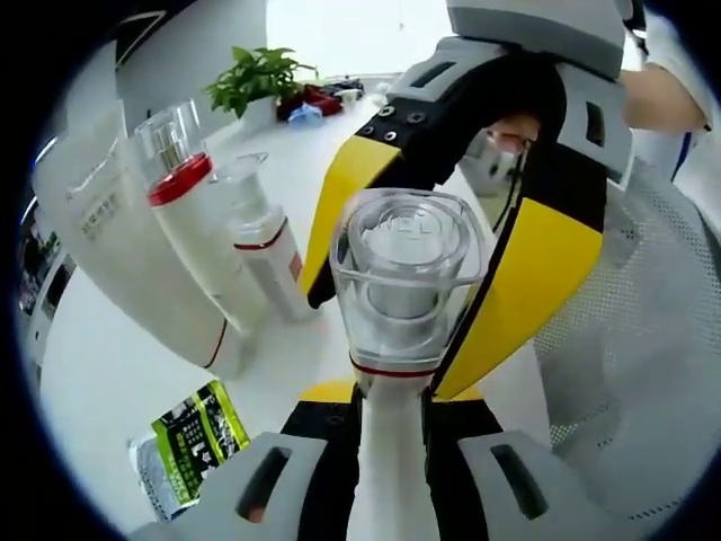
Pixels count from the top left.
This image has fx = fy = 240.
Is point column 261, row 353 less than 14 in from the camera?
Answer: Yes.
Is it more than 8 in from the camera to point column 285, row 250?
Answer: No.
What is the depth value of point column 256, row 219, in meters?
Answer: Around 0.101 m.
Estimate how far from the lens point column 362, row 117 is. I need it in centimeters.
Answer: Around 64.7 cm.
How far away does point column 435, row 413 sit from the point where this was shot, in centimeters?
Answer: Around 7.6 cm.
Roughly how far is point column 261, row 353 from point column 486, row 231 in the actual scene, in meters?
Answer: Around 0.245 m.
